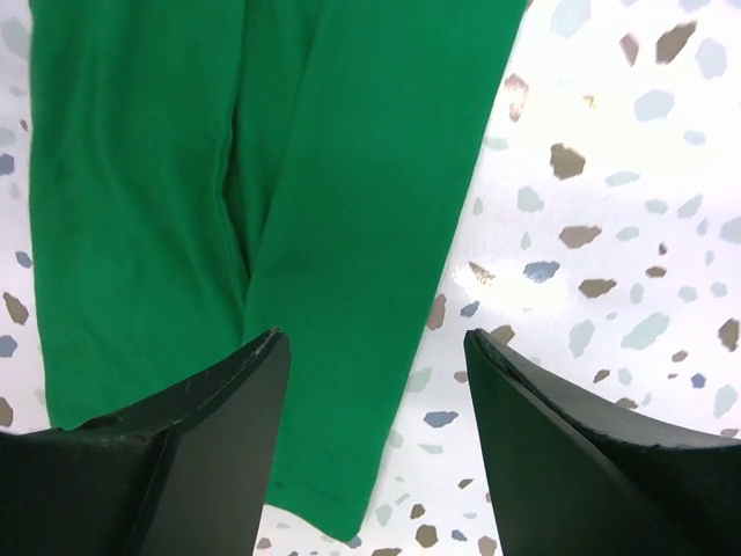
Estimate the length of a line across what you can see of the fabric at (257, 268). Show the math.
True size ≈ 21.7 cm
Edges: (36, 267), (441, 270)
Apparent size = √((441 - 36)² + (270 - 267)²) = 405 px
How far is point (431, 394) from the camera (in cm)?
26.3
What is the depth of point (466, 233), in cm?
23.5
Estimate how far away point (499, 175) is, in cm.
22.6
